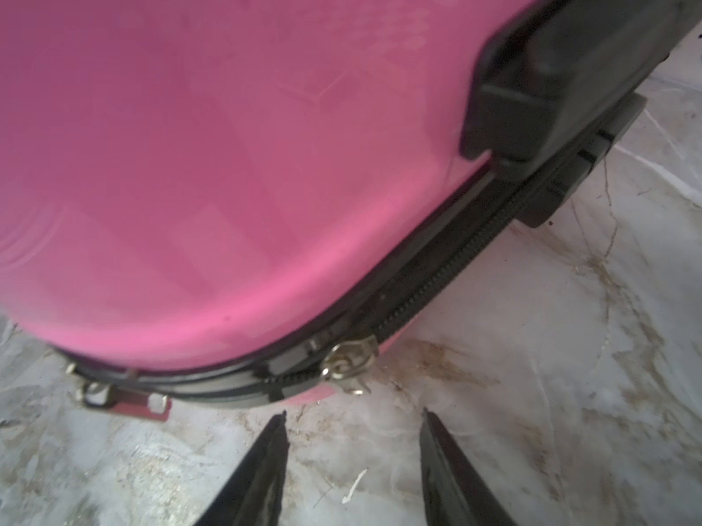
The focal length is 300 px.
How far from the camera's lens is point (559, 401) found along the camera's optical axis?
0.160m

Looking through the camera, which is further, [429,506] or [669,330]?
[669,330]

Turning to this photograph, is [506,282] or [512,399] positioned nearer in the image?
[512,399]

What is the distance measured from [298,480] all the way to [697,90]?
1.390 ft

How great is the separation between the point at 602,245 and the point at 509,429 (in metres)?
0.133

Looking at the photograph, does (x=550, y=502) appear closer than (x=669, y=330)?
Yes

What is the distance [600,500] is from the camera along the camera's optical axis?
0.455 ft

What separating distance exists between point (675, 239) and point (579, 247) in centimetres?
5.9

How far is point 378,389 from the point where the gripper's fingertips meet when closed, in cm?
8.3

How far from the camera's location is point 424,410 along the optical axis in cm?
16.6

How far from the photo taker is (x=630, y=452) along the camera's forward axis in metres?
0.145

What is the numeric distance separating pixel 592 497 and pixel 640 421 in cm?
4.5

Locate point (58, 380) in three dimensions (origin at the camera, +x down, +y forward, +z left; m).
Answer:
(0.076, 0.206, 0.202)

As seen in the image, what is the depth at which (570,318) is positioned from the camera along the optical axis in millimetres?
179

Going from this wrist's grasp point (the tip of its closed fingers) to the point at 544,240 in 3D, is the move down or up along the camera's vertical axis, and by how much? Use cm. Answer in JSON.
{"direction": "up", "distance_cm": 6.5}

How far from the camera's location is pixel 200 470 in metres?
0.168

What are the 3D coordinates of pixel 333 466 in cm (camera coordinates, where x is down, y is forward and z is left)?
(10.2, 16.0, 0.9)

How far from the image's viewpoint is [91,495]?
17.0 cm

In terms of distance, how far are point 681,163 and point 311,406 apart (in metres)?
0.313

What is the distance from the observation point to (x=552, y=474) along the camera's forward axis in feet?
0.478

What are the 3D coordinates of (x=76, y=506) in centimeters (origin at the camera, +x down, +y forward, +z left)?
(12.8, 16.8, 15.4)

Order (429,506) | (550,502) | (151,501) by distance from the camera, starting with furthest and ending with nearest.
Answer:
(151,501)
(550,502)
(429,506)

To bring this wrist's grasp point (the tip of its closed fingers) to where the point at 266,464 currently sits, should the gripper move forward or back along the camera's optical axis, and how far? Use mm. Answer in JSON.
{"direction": "back", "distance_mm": 23}

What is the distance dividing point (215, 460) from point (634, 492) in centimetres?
21.3

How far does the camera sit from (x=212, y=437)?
6.89 inches

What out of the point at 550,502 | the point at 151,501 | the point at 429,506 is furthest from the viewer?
the point at 151,501

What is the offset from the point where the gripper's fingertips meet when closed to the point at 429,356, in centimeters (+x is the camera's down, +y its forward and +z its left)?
(0.3, 8.4, -4.6)
